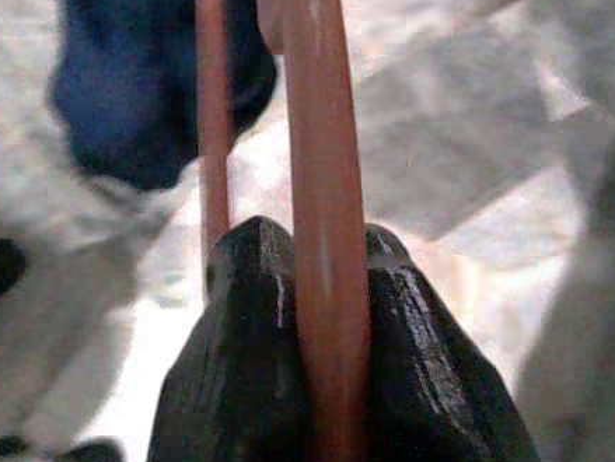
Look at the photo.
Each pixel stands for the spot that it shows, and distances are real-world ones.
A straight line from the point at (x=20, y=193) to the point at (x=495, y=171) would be 73.7 cm long.
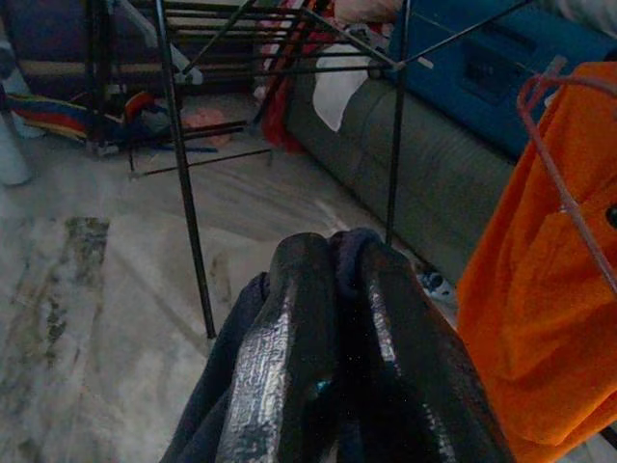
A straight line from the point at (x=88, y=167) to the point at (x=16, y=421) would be 69.4 cm long.
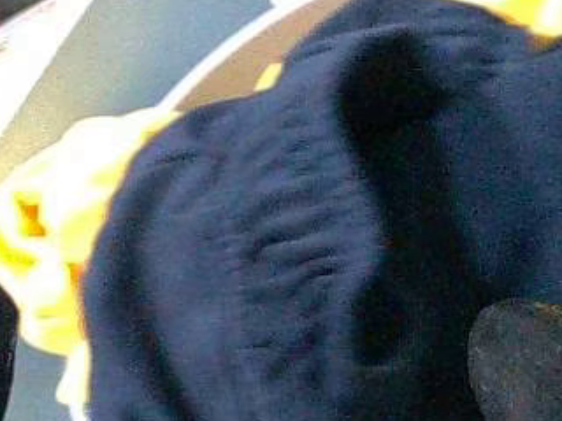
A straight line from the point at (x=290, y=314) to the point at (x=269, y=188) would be 2.7 cm long.
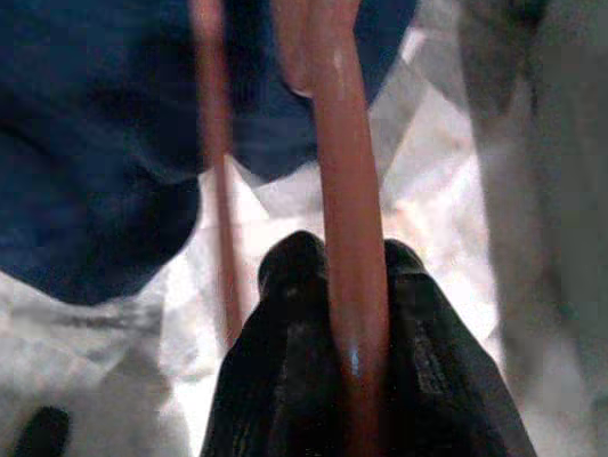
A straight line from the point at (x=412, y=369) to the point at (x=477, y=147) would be 92.0 cm long.
